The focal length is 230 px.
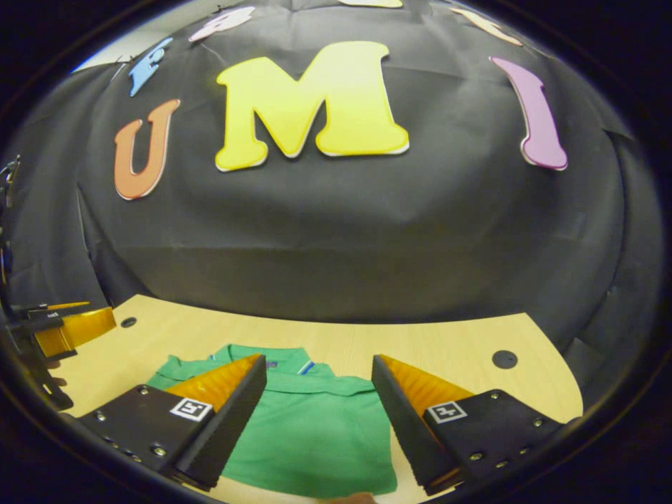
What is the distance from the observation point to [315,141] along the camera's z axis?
34.7 cm

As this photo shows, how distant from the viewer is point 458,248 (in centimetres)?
36.7

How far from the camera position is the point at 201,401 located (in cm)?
6.7

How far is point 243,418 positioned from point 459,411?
9.8cm

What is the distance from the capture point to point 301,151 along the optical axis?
0.35 m

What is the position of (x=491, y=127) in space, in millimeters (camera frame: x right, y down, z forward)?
(286, -257, 281)

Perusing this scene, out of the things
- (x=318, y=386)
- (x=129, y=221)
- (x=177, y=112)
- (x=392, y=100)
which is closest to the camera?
(x=318, y=386)

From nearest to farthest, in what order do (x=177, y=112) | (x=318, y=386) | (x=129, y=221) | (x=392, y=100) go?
(x=318, y=386)
(x=392, y=100)
(x=177, y=112)
(x=129, y=221)

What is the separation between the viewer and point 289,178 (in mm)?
368

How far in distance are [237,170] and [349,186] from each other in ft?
0.70

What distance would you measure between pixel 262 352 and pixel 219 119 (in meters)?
0.52

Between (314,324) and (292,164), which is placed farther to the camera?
(314,324)

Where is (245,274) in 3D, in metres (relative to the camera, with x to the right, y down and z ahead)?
(-0.181, 0.051, 0.435)

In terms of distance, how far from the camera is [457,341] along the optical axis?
1.153 feet

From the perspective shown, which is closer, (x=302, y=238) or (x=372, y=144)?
(x=372, y=144)

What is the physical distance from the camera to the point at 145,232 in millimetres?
436

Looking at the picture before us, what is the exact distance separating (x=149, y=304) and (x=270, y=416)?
0.53 m

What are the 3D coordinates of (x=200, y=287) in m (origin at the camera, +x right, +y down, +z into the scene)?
(-0.319, 0.093, 0.468)

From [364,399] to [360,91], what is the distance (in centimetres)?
55.3

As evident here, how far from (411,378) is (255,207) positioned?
0.38 metres

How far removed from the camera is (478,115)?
28.1 cm

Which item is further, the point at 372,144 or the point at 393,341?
the point at 393,341

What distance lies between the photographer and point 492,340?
33.1cm
